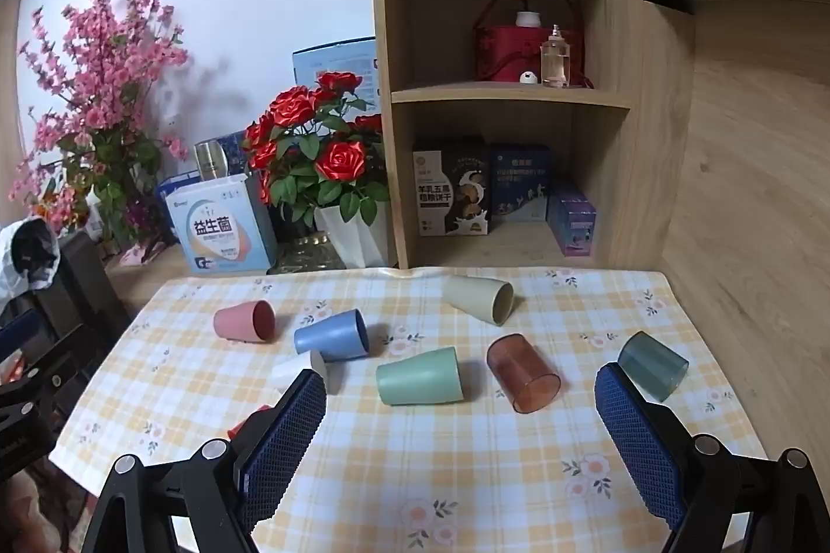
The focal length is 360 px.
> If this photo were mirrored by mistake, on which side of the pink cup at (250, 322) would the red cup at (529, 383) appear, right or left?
Left.
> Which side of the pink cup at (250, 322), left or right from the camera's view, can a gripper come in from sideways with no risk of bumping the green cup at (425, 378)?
Left.
